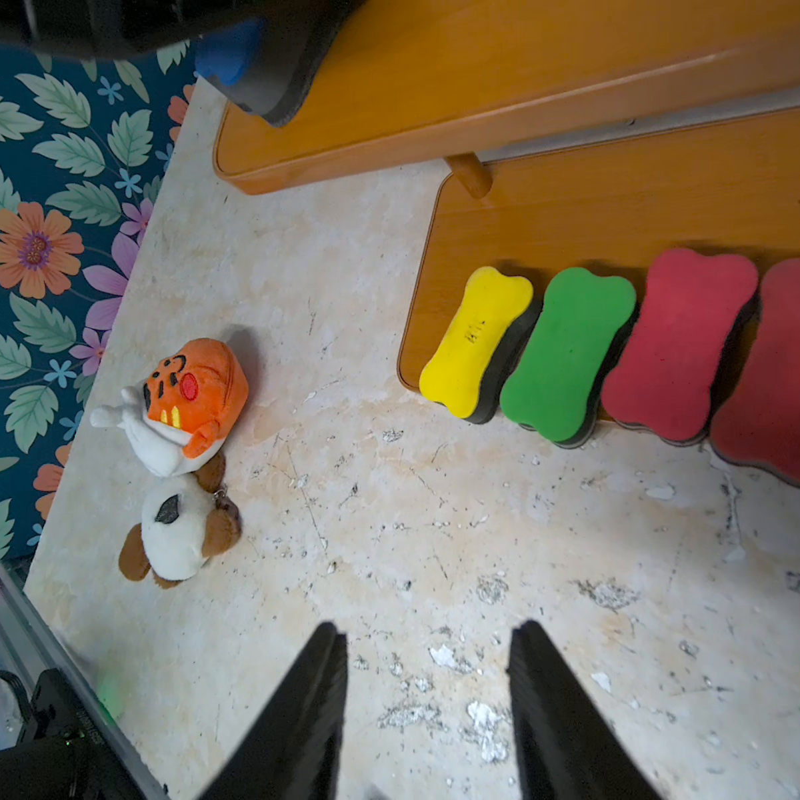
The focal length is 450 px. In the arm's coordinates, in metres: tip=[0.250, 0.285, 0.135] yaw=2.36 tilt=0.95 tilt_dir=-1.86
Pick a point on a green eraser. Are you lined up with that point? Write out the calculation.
Green eraser: pixel (551, 390)
Spot straight below the gripper: (576, 600)
Error right in the image ≈ 0.006 m, after correcting for the viewing angle (in raw pixels, the point is left of the landing spot)
Error up in the image ≈ 0.081 m
Image right, in the arm's axes = (cos(yaw), sin(yaw)) = (cos(2.36), sin(2.36)) = (-0.710, 0.704)
Image up, in the arm's axes = (-sin(yaw), cos(yaw)) = (-0.704, -0.710)
Move = error right * image right + error up * image up = 0.006 * (-0.710, 0.704) + 0.081 * (-0.704, -0.710) = (-0.061, -0.053) m
Target = tip + move = (0.250, 0.285) + (-0.061, -0.053) = (0.189, 0.232) m
Distance to move = sqrt((-0.061)^2 + (-0.053)^2) = 0.081 m
Lined up (within 0.02 m)? 0.081 >= 0.02, so no
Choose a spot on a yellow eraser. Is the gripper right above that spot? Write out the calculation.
Yellow eraser: pixel (475, 357)
Spot straight below the gripper: (576, 600)
Error right in the image ≈ -0.028 m
Error up in the image ≈ 0.102 m
Image right, in the arm's axes = (cos(yaw), sin(yaw)) = (cos(2.36), sin(2.36)) = (-0.710, 0.704)
Image up, in the arm's axes = (-sin(yaw), cos(yaw)) = (-0.704, -0.710)
Move = error right * image right + error up * image up = -0.028 * (-0.710, 0.704) + 0.102 * (-0.704, -0.710) = (-0.052, -0.092) m
Target = tip + move = (0.250, 0.285) + (-0.052, -0.092) = (0.198, 0.193) m
Distance to move = sqrt((-0.052)^2 + (-0.092)^2) = 0.106 m
Lined up (within 0.02 m)? 0.106 >= 0.02, so no
